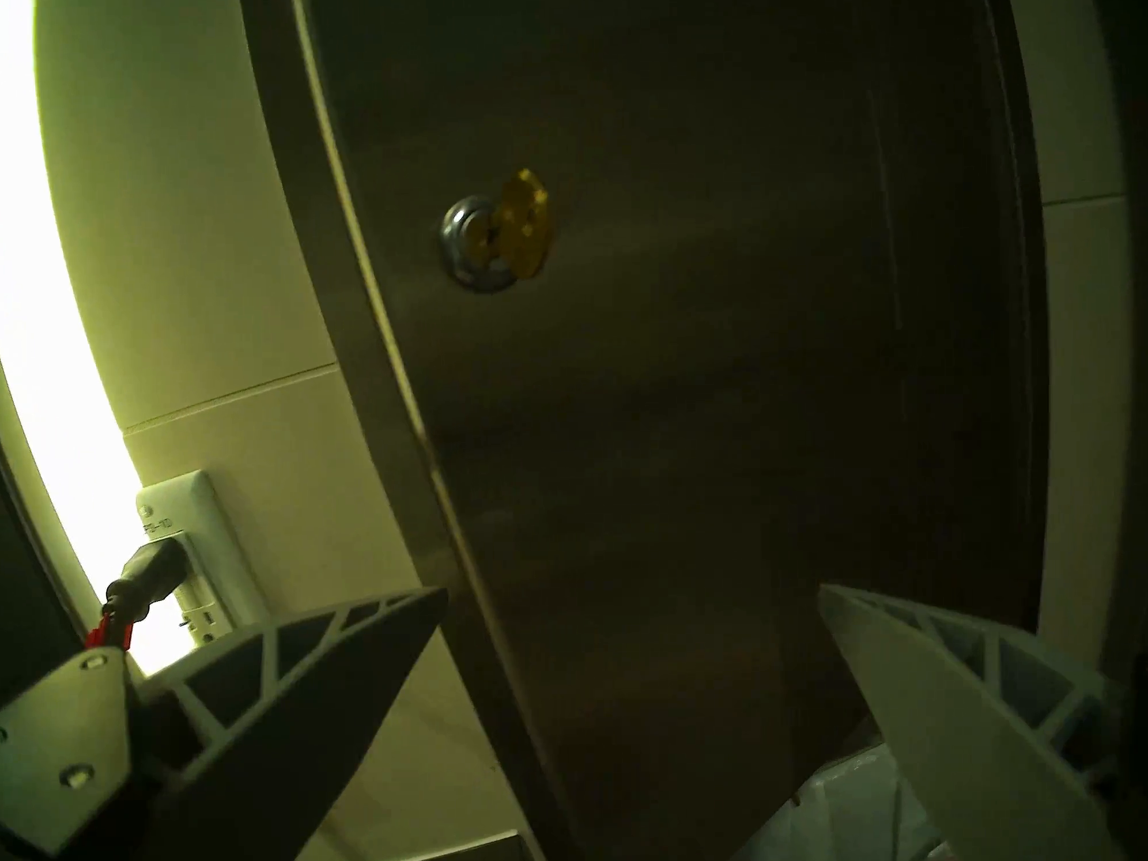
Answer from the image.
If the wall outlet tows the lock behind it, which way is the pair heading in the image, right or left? left
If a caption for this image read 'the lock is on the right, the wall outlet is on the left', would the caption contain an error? no
